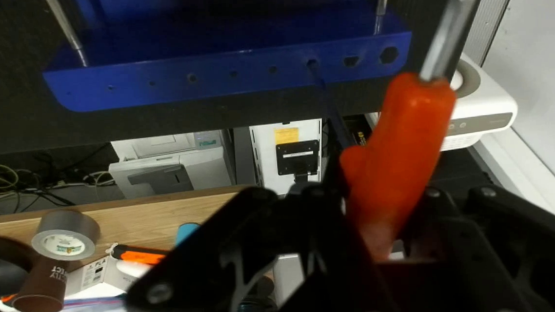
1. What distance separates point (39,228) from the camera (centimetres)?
~66.7 centimetres.
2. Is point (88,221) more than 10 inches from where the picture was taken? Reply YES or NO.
YES.
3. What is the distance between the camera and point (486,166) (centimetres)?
~98.4 centimetres.
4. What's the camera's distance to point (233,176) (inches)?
~47.1 inches.
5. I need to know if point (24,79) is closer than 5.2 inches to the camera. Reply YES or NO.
NO.
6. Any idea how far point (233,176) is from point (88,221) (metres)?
~0.538 metres.
